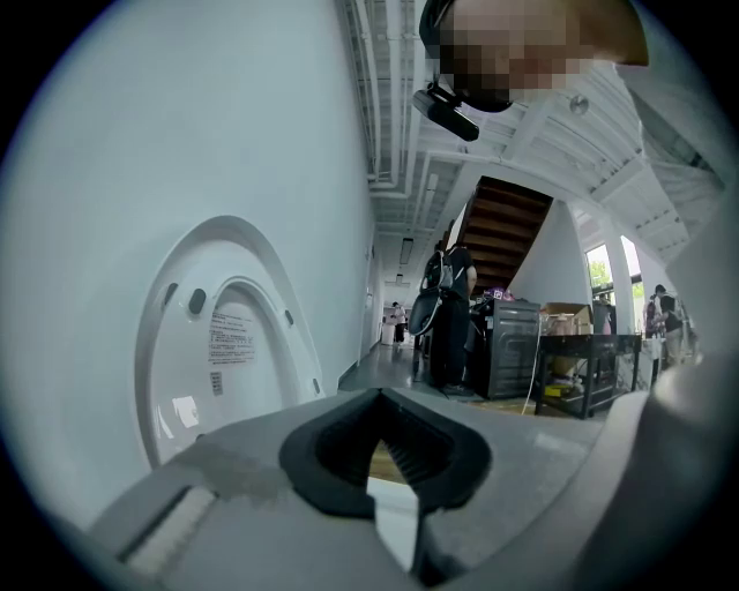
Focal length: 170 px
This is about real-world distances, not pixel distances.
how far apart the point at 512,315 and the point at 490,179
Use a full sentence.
Taking depth into account, the point at 512,315 and the point at 490,179 are 1707 millimeters apart.
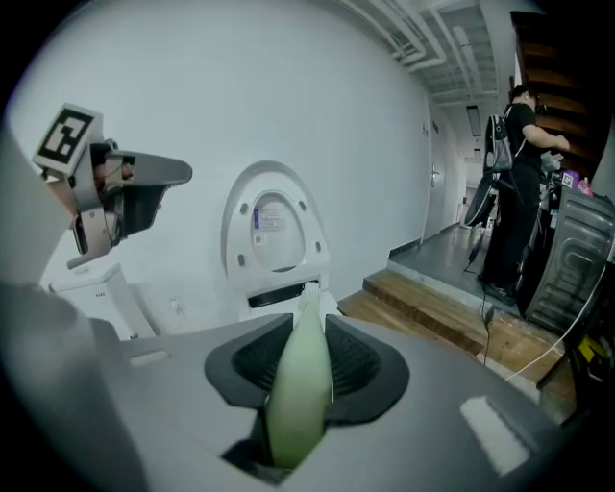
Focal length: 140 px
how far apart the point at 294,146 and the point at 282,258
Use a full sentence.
Taking depth into account, the point at 294,146 and the point at 282,258 are 530 millimeters apart.
